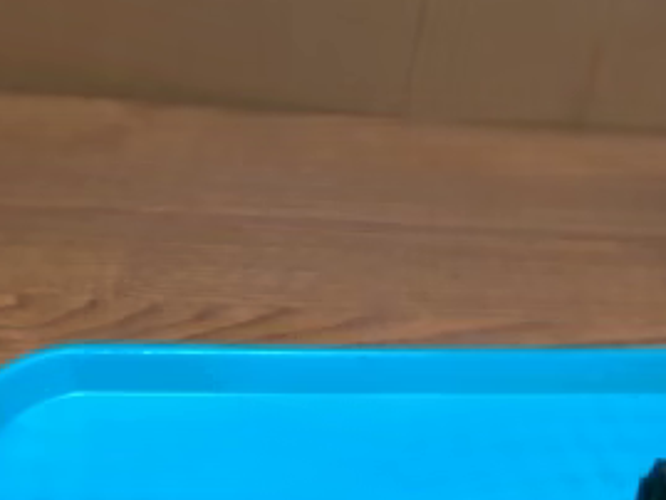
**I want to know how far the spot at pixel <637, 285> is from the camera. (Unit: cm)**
Relative to the camera, the spot at pixel <637, 285> sits at a depth of 47.1 cm.

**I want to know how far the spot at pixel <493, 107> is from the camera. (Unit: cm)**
Relative to the camera, the spot at pixel <493, 107> sits at a depth of 64.6 cm.

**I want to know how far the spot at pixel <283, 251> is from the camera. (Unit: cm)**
Relative to the camera, the spot at pixel <283, 251> sits at a depth of 44.9 cm.

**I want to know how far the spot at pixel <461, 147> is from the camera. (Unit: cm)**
Relative to the camera, the spot at pixel <461, 147> sits at a depth of 59.8 cm.

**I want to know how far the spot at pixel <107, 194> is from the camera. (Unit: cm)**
Relative to the camera, the spot at pixel <107, 194> sits at a depth of 47.6 cm.

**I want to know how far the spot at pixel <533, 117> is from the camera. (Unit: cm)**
Relative to the camera, the spot at pixel <533, 117> sits at a depth of 65.5 cm.

